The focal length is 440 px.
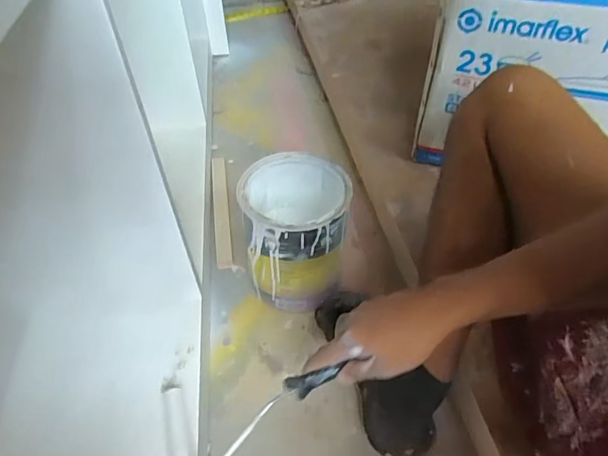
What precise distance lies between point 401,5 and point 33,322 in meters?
1.228

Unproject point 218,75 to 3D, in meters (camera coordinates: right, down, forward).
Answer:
(-0.246, -0.437, 1.250)

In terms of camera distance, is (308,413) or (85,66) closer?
(85,66)

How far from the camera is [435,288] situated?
42.7 centimetres

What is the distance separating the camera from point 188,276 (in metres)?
0.625

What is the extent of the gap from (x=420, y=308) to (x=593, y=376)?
197 millimetres

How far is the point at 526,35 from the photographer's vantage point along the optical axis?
0.608 metres

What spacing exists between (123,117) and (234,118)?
720 mm

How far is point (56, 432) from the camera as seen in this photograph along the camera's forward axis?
55.5cm

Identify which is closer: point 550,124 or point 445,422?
point 550,124

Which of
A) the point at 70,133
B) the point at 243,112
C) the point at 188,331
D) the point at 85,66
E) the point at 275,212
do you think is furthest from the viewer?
the point at 243,112

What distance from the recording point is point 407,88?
1003 mm

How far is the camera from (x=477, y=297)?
1.326 ft

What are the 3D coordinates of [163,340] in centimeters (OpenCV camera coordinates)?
(-20.0, 16.1, 62.0)

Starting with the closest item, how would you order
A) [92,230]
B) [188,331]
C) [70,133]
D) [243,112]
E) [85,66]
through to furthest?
[85,66] < [70,133] < [92,230] < [188,331] < [243,112]

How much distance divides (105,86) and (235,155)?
0.571m

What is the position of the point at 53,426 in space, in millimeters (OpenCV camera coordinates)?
(-322, 255, 556)

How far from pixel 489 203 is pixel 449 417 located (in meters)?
0.295

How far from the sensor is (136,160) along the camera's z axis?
1.701ft

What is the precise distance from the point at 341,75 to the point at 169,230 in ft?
2.054

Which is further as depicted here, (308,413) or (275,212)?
(275,212)

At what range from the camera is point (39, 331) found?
571 mm

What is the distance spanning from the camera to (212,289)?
75.2cm
